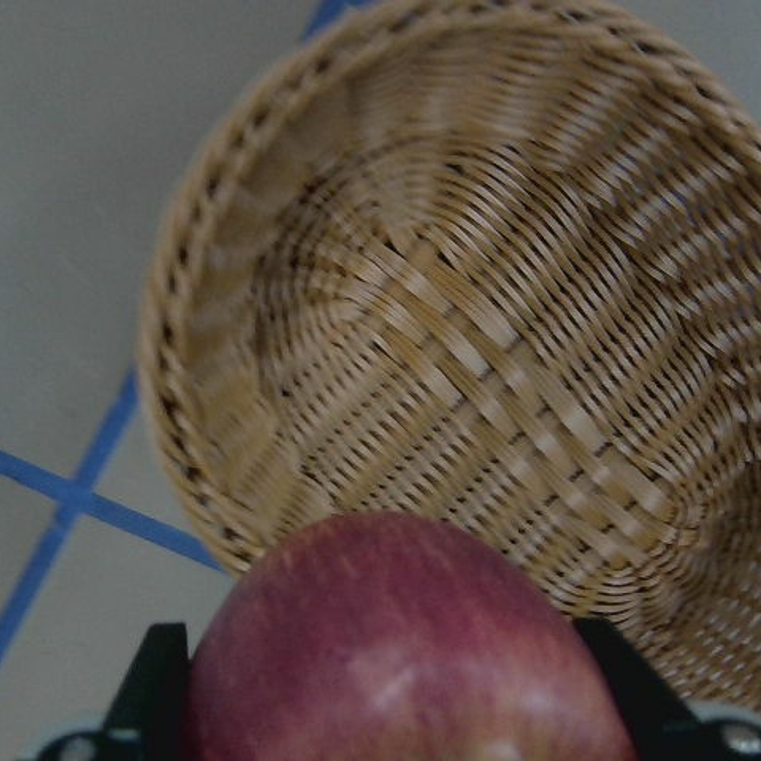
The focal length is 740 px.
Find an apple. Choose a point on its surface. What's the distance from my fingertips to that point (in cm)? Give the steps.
Where the fingertips would meet: at (376, 646), depth ~ 16.0 cm
Apple: at (379, 638), depth ~ 12.3 cm
Ahead = object depth - fingertip depth = 12.3 - 16.0 = -3.7 cm
Right of the fingertips ~ -0.2 cm
Down from the fingertips ~ -1.5 cm
Total distance = sqrt(ahead**2 + right**2 + down**2) = sqrt((-3.7)**2 + (-0.2)**2 + (-1.5)**2) = 4.0 cm
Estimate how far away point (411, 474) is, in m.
0.320
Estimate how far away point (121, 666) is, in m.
0.326
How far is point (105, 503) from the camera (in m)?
0.312
